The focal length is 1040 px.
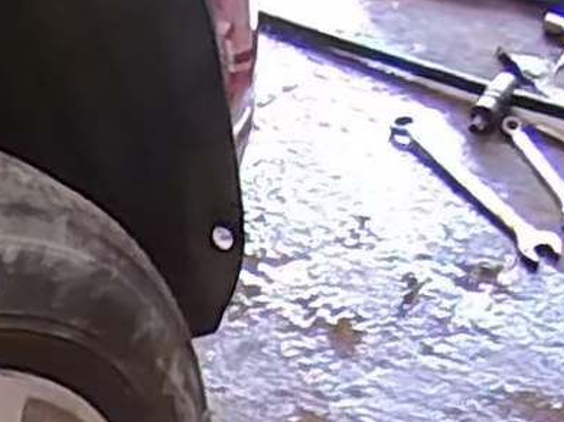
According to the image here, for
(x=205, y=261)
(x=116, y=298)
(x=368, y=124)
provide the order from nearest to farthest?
(x=116, y=298) → (x=205, y=261) → (x=368, y=124)

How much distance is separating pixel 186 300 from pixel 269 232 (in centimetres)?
59.0

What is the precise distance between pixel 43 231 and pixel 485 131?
0.868m

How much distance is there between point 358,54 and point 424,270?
1.225 ft

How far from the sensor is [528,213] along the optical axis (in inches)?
42.68

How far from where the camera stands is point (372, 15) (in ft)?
4.427

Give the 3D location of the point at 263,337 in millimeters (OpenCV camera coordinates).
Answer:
(-18, 122, 994)

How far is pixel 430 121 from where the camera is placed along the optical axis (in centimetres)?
118.8

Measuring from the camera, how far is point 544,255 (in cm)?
103.3

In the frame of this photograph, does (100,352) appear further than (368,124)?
No

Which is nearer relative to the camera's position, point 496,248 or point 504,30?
point 496,248

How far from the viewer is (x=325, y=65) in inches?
50.68

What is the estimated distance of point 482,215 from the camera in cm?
109.2

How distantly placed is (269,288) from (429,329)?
166 mm

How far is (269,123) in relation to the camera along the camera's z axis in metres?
1.220

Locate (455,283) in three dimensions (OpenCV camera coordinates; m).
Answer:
(0.174, 0.072, 1.034)

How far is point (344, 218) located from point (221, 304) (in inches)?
23.61

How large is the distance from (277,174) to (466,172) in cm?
21.0

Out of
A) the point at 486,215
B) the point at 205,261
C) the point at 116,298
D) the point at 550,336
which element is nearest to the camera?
the point at 116,298

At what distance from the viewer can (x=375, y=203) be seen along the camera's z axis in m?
1.115

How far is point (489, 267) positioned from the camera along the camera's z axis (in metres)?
1.041

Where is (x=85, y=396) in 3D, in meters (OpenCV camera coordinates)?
(-0.079, 0.075, 0.425)

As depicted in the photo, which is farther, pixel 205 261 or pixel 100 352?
pixel 205 261
